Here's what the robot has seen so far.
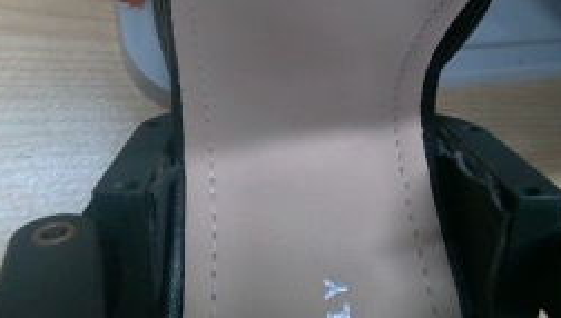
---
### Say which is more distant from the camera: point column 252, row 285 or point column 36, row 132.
Point column 36, row 132

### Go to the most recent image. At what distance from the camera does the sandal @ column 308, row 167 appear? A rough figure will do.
87 mm

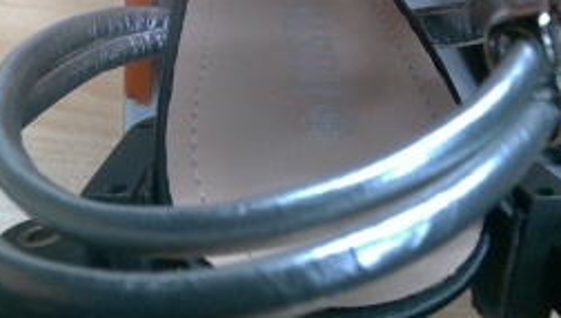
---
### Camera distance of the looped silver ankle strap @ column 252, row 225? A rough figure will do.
62 mm

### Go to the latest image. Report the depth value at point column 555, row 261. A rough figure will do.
76 mm

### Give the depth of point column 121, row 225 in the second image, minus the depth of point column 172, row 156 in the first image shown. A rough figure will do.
-24 mm

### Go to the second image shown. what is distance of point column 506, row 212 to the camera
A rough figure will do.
78 mm

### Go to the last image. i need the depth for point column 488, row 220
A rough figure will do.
82 mm

